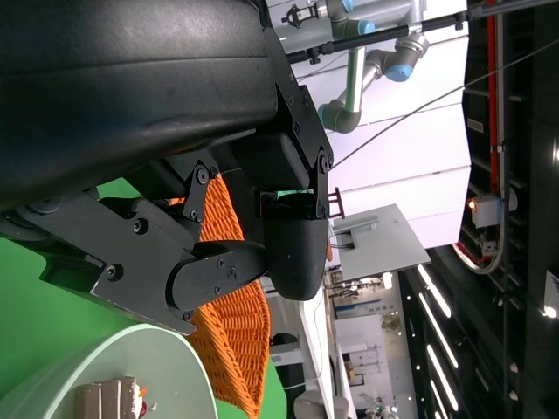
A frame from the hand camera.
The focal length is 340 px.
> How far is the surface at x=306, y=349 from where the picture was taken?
I'd say 124 cm.
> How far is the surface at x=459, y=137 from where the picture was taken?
I'd say 201 cm.
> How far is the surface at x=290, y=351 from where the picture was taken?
I'd say 130 cm.
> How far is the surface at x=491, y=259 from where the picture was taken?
I'd say 516 cm.
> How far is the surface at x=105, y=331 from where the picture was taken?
I'd say 31 cm.
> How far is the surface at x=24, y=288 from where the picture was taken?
I'd say 24 cm.
